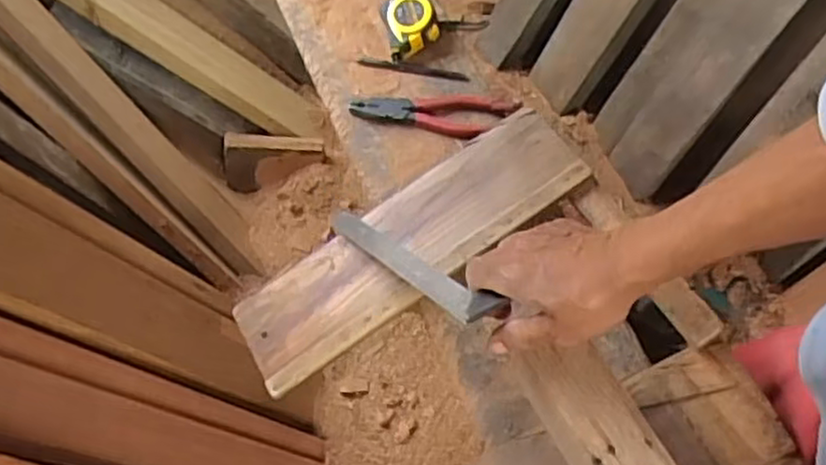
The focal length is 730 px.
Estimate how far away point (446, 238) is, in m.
0.757
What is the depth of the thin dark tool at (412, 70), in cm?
86.8
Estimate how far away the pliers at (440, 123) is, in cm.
83.1
